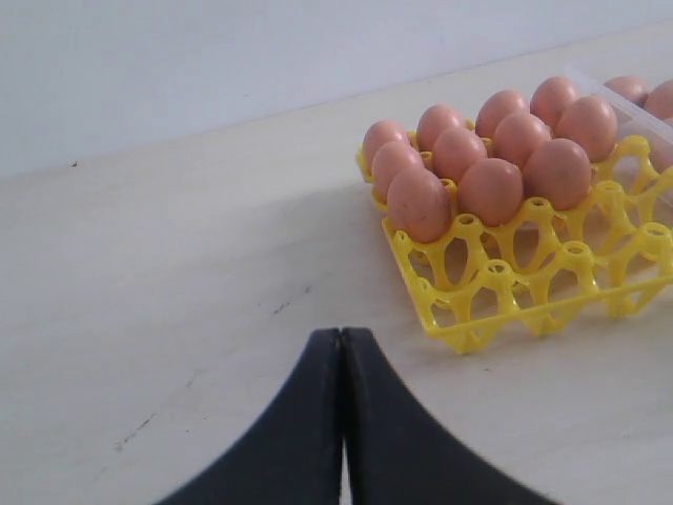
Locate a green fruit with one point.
I can't see the green fruit here.

Say the depth of the tray at pixel 494,316. Give it in centimeters. Roughly is fine. Tell me briefly.
I'd say 30 centimeters.

Work out how far the spot at pixel 188,321 is from the camera's viewpoint. Give it in centimeters. Roughly is fine. Tell me briefly.
Its depth is about 38 centimeters.

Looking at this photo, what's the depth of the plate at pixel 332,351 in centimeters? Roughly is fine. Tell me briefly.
I can't find the plate in this picture.

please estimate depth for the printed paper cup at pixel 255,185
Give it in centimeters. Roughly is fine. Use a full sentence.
No printed paper cup in view, so I can't say.

